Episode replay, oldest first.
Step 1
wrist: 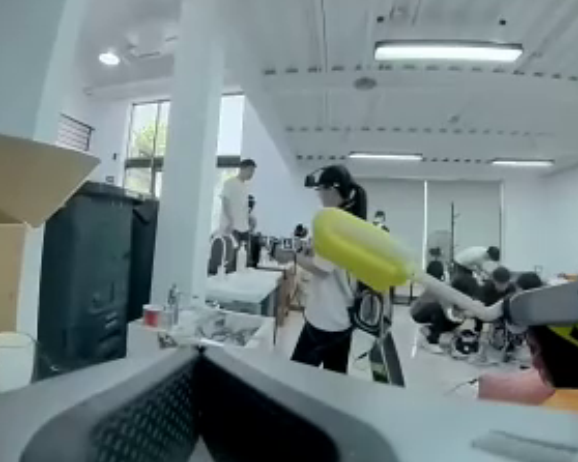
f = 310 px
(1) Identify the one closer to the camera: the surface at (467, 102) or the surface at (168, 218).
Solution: The surface at (168, 218)
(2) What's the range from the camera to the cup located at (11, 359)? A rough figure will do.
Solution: Roughly 34 cm
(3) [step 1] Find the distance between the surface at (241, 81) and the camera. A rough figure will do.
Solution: Roughly 270 cm
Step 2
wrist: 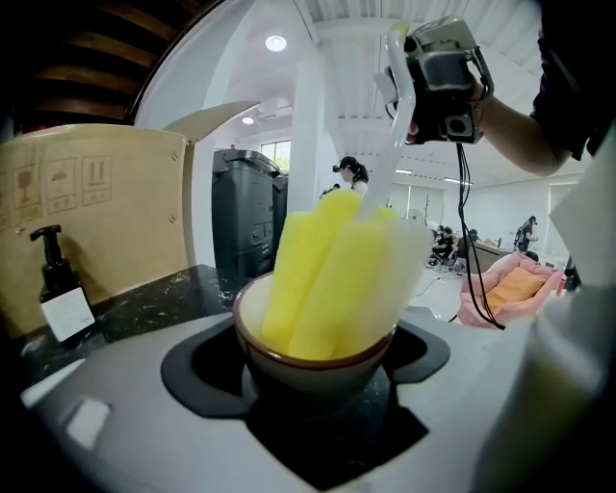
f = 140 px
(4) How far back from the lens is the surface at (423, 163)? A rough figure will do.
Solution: Roughly 345 cm
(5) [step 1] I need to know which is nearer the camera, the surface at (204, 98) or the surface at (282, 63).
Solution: The surface at (204, 98)
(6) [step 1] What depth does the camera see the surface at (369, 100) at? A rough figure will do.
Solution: Roughly 384 cm
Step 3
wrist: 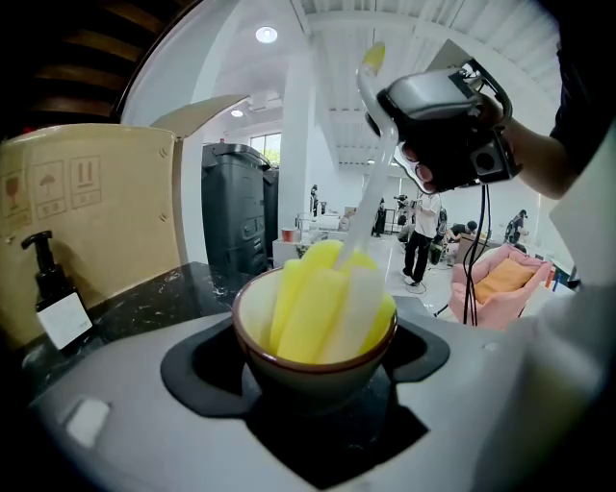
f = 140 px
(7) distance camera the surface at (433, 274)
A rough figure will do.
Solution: Roughly 209 cm
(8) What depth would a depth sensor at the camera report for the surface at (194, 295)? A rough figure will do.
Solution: Roughly 19 cm
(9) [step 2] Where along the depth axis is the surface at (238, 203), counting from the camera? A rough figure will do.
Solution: Roughly 74 cm
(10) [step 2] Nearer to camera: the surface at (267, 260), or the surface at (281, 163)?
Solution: The surface at (267, 260)
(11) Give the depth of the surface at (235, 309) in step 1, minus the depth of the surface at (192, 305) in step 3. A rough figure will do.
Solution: 179 cm
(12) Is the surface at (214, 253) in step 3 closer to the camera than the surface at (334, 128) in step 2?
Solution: Yes
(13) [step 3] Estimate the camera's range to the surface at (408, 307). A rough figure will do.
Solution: Roughly 18 cm
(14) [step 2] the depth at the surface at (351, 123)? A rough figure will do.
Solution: Roughly 229 cm
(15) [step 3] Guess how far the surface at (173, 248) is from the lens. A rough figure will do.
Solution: Roughly 25 cm
